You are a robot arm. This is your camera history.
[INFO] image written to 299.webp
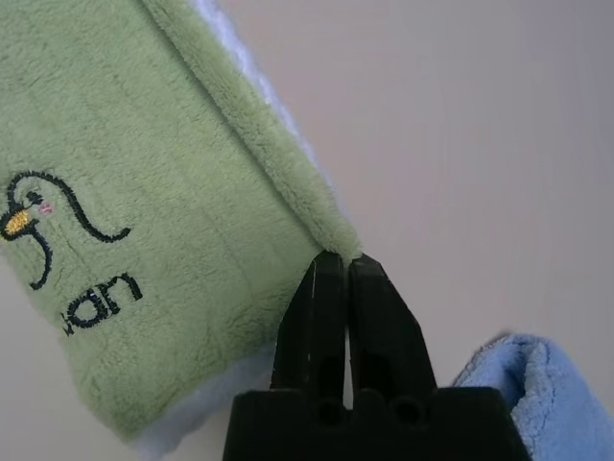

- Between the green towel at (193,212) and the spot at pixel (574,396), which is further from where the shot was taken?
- The spot at pixel (574,396) is the farther one.
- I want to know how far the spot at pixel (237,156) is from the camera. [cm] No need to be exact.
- Approximately 13 centimeters.
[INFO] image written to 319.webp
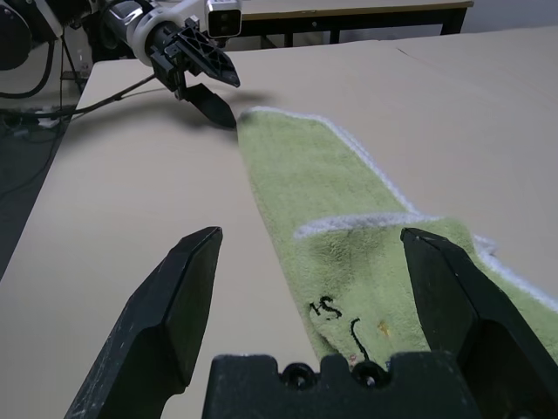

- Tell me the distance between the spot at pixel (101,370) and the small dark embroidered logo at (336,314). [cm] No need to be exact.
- Straight line: 16 centimeters.
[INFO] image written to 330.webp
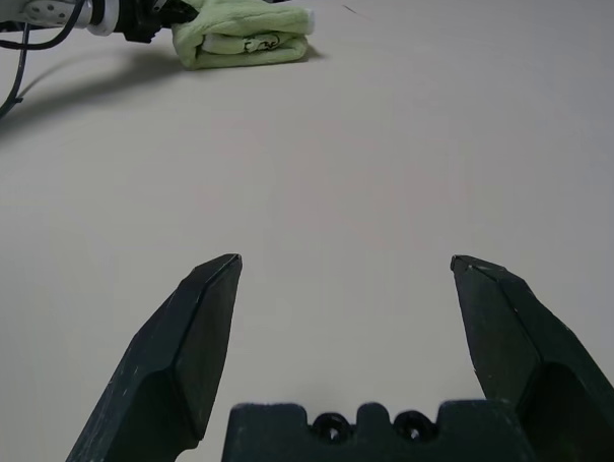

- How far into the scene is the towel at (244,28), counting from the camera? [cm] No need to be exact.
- That's 44 centimeters.
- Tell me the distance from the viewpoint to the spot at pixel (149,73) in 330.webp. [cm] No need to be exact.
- The camera is 43 centimeters from the spot at pixel (149,73) in 330.webp.
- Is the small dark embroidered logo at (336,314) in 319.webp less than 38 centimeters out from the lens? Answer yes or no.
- yes
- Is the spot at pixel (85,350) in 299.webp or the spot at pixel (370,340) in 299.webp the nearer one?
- The spot at pixel (370,340) in 299.webp is in front.
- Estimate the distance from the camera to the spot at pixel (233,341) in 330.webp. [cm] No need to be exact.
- The depth is 19 centimeters.
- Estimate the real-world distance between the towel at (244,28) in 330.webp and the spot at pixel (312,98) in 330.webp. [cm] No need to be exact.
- That's roughly 12 centimeters.
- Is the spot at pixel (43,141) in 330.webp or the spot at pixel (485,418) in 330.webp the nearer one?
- It looks like the spot at pixel (485,418) in 330.webp is nearer.
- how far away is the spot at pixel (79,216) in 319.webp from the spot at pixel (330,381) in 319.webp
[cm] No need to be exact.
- The distance is about 28 centimeters.
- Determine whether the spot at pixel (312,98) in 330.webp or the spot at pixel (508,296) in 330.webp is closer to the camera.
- The spot at pixel (508,296) in 330.webp, by the look of it.
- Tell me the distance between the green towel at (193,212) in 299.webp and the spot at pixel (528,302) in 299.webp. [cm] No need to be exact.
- Around 21 centimeters, point to point.
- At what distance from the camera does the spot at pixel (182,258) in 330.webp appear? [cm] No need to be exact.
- It's about 23 centimeters away.
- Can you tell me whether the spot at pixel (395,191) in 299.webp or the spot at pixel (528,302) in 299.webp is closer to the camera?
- The nearer one is the spot at pixel (395,191) in 299.webp.
